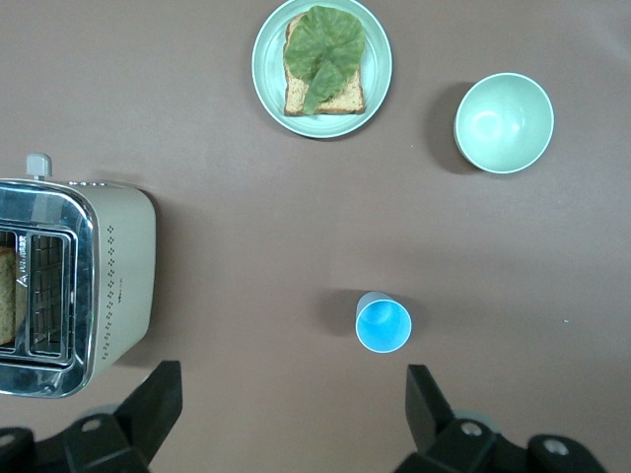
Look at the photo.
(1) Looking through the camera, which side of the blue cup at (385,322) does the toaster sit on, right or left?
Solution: Left.
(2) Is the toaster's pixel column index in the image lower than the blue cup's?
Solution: Yes.
